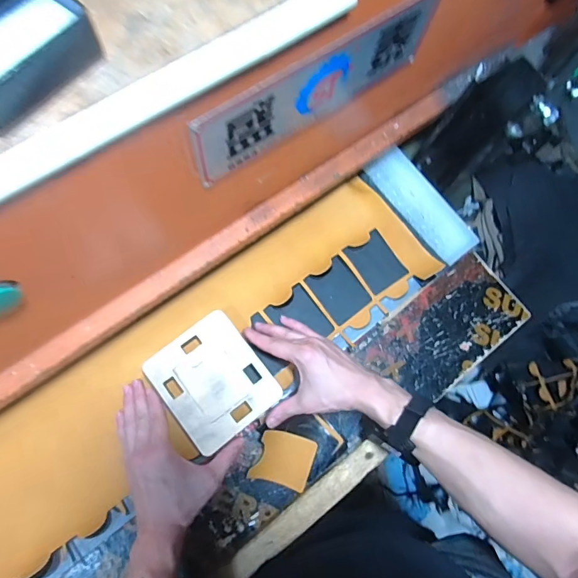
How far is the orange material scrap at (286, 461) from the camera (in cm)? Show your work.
Opposite edges: (249, 468), (306, 486)
Physical size ~ 8.2 cm
Size in pixels = sqrt((306 - 249)**2 + (486 - 468)**2) = 60 px
Focal length ~ 430 px
Depth = focal length * physical size / size in pixels = 430 * 8.2 / 60 = 58.8 cm
